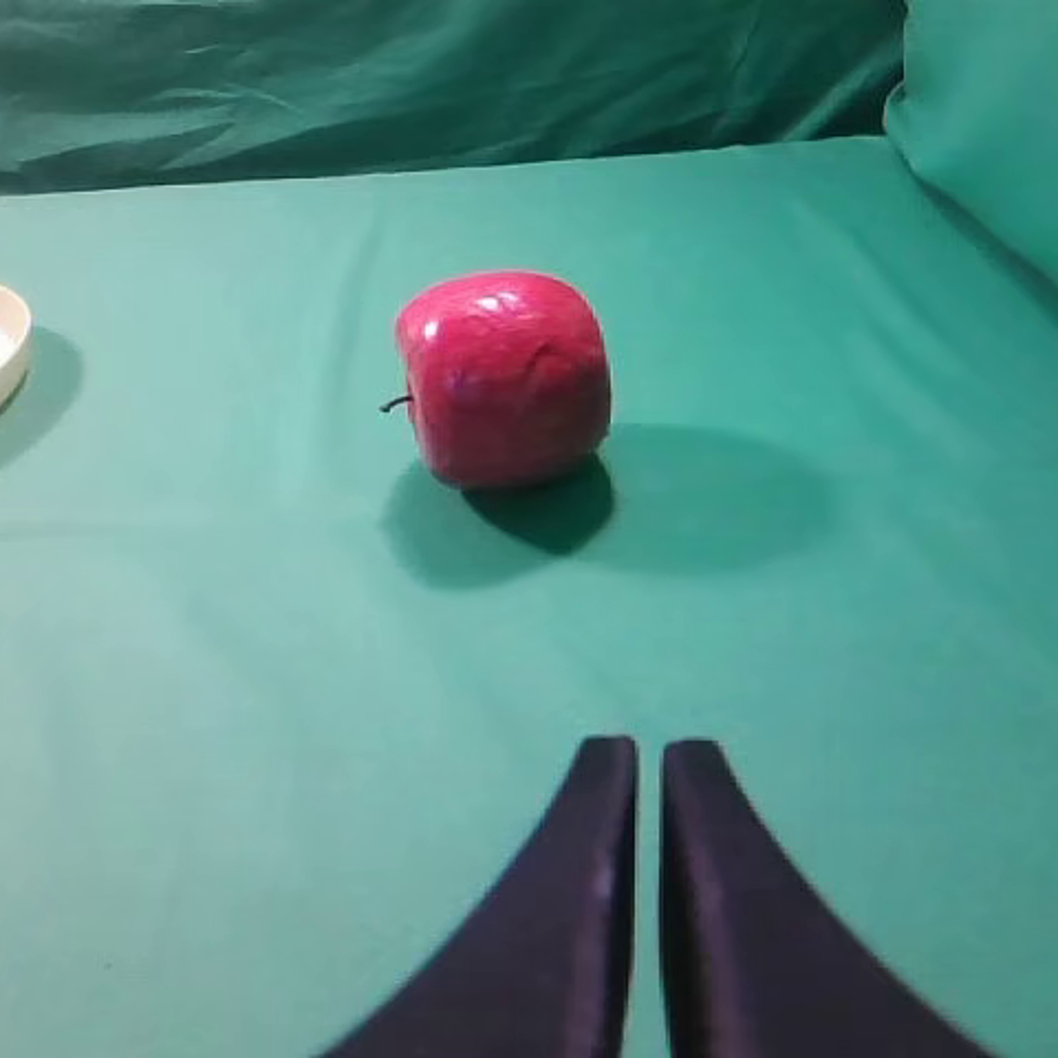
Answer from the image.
Looking at the picture, what's the actual width of the apple? Tell me briefly.
The apple: about 2.7 in.
Along the viewing direction, how far away is the apple? Tell me briefly.
Looks like 13.7 in.
